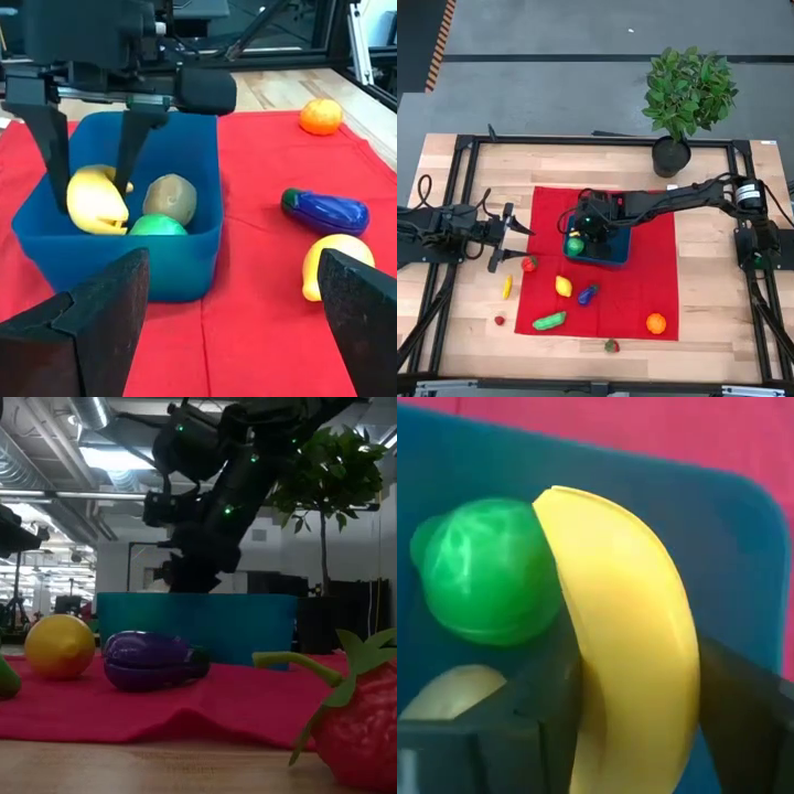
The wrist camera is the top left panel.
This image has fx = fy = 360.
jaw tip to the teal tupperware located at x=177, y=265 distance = 11.0 cm
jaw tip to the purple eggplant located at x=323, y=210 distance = 19.6 cm
